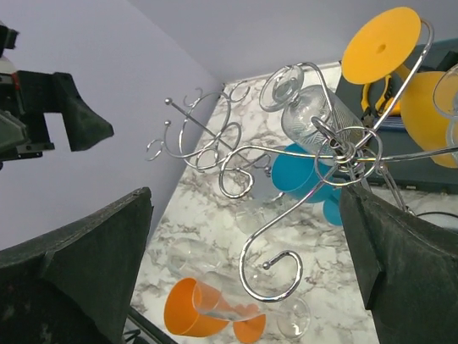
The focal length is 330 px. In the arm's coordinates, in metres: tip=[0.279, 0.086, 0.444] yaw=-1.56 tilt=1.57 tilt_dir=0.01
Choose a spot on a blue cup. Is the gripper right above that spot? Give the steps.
Blue cup: pixel (295, 177)
Where the gripper would land: (454, 340)
Offset right in the image: about -0.141 m
Offset up in the image: about 0.242 m
Image right, in the arm's axes = (cos(yaw), sin(yaw)) = (cos(-1.56), sin(-1.56)) = (0.011, -1.000)
Image up, in the arm's axes = (-sin(yaw), cos(yaw)) = (1.000, 0.011)
Move = offset right * image right + offset up * image up = -0.141 * (0.011, -1.000) + 0.242 * (1.000, 0.011) = (0.240, 0.144) m
Target = tip + move = (0.279, 0.086) + (0.240, 0.144) = (0.519, 0.230) m
Distance to move = sqrt(0.240^2 + 0.144^2) = 0.280 m
Lined up (within 0.02 m)? 0.280 >= 0.02, so no
